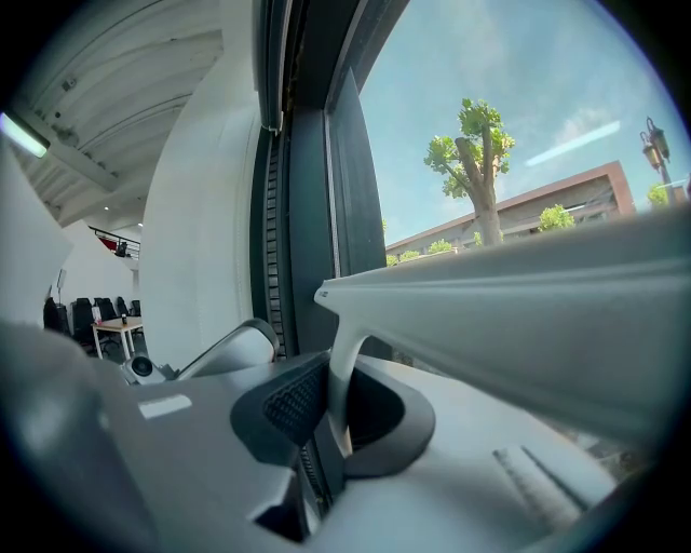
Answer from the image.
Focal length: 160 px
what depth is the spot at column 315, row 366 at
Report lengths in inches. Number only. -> 3.3
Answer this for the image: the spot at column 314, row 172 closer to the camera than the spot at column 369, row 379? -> No.
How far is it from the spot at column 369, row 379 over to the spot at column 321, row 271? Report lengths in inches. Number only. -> 5.2
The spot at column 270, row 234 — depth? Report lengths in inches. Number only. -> 7.4
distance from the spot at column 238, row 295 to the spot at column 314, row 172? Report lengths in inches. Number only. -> 8.2
